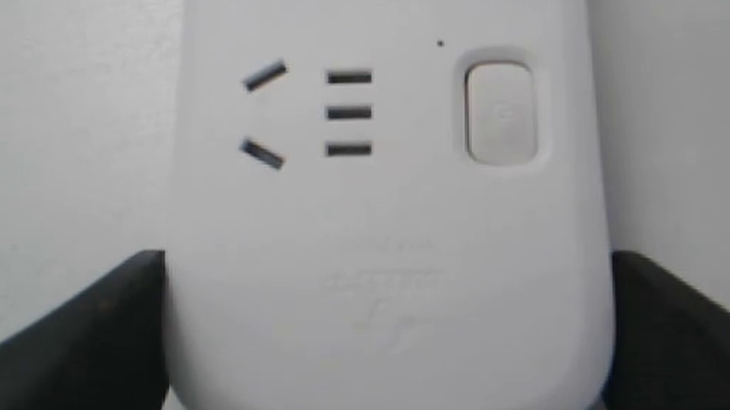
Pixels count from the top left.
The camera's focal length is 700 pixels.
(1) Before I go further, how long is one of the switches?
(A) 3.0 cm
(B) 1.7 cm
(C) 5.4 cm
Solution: B
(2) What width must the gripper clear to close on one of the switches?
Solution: 1.1 cm
